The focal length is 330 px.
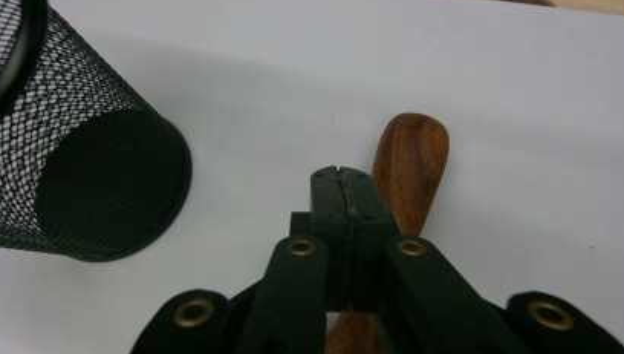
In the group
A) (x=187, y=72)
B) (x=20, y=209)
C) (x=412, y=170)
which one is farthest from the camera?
(x=187, y=72)

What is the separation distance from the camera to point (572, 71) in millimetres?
166

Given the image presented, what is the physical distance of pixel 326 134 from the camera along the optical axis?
169mm

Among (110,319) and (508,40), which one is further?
(508,40)

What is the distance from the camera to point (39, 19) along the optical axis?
3.36 inches

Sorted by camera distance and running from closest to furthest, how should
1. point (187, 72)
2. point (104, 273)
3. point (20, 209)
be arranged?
point (20, 209), point (104, 273), point (187, 72)

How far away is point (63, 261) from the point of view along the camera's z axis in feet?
0.53

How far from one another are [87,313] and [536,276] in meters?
0.20

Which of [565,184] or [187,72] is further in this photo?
[187,72]

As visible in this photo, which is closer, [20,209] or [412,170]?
[20,209]

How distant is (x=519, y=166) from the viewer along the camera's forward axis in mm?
153

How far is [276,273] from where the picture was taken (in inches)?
2.38

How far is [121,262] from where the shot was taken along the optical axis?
157mm

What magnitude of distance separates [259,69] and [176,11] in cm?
7.6

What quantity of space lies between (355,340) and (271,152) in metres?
0.10

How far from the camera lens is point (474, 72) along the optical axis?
0.563 feet

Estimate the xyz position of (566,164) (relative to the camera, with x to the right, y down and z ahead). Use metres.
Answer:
(0.116, -0.006, 0.151)

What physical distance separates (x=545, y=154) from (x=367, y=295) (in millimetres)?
128

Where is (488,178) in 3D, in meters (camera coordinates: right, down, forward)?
(0.081, 0.001, 0.152)

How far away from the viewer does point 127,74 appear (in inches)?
7.72

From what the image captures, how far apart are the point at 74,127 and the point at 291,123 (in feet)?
0.31

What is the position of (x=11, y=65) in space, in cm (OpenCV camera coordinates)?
(-7.3, -2.7, 8.0)

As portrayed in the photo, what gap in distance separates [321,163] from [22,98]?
0.11 meters
